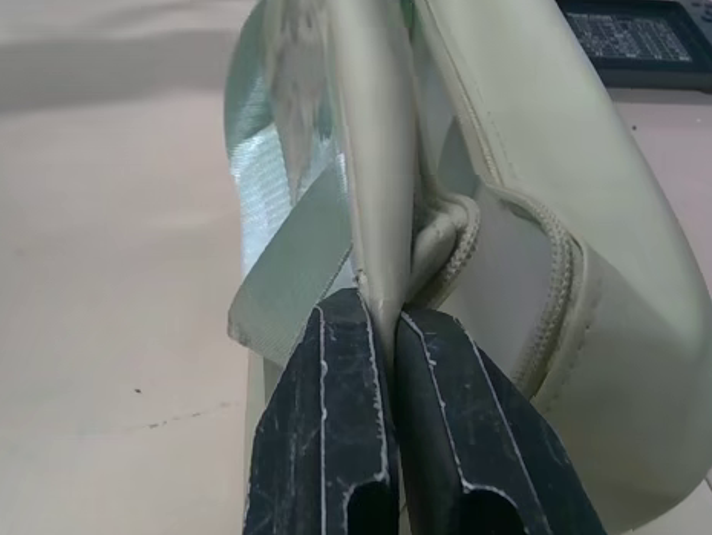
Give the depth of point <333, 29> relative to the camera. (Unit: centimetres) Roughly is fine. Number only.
12
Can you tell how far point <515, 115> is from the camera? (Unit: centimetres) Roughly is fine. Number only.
13
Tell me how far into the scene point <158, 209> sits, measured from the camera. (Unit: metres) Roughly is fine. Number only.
0.31
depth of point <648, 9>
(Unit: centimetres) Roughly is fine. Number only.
49
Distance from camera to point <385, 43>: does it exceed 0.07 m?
yes
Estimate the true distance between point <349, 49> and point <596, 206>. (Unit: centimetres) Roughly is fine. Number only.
6
